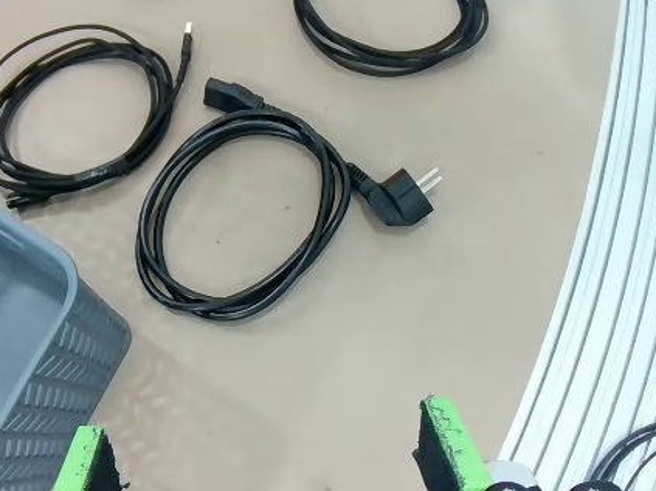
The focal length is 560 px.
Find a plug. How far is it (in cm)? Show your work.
Position in the image: (399, 203)
Endpoints: (394, 225), (396, 172)
Apparent size = √((396 - 394)² + (225 - 172)²) = 53 px
Actual size ≈ 3.6 cm
Distance from the camera = focal length × actual size / apparent size = 560 × 3.6 / 53 = 38.0 cm
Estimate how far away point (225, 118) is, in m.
0.411
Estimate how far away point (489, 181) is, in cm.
39.8
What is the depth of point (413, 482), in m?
0.339
